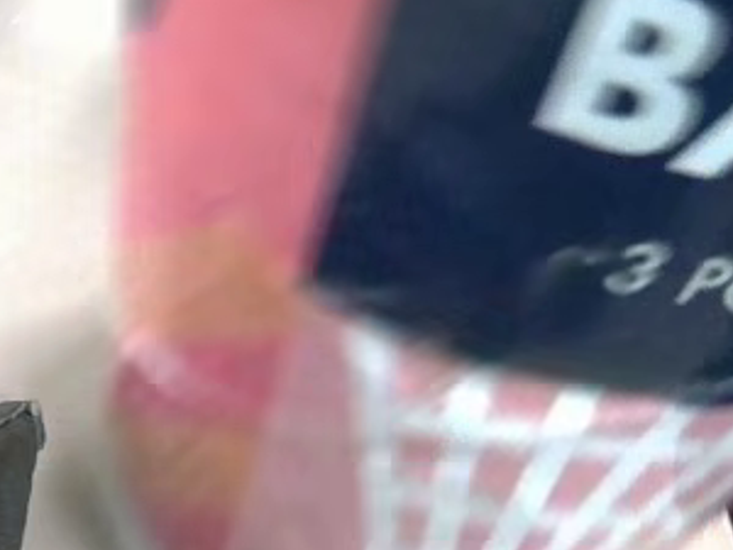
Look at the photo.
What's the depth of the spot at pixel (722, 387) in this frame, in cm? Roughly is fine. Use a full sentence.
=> The spot at pixel (722, 387) sits 6 centimeters from the camera.
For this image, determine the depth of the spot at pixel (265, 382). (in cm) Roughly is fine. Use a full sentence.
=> In this image, the depth of the spot at pixel (265, 382) is roughly 6 centimeters.
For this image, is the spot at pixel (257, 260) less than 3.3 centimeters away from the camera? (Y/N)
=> N
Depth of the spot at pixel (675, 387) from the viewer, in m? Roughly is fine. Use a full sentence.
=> From where the picture was taken, the spot at pixel (675, 387) is about 0.06 meters away.
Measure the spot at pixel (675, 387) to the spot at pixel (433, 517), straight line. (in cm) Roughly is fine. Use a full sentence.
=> The 3D distance between the spot at pixel (675, 387) and the spot at pixel (433, 517) comes to 2 centimeters.
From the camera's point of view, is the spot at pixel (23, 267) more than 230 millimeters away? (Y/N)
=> N
